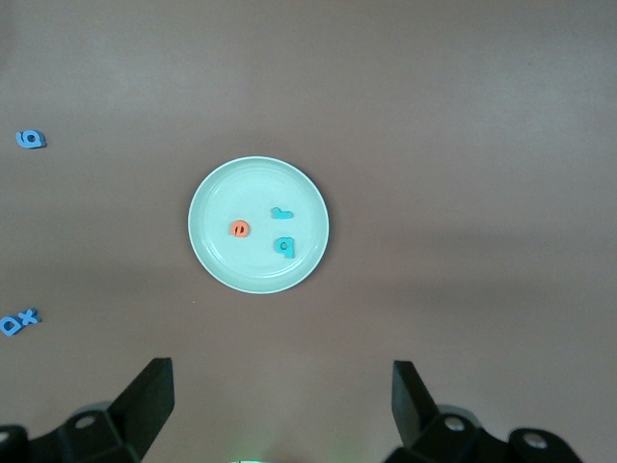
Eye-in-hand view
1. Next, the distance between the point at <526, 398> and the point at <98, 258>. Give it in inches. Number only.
28.6
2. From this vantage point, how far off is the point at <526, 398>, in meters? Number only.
0.615
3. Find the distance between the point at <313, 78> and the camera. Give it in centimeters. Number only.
50.2
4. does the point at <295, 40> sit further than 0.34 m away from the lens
Yes.
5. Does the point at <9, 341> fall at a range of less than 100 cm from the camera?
Yes.
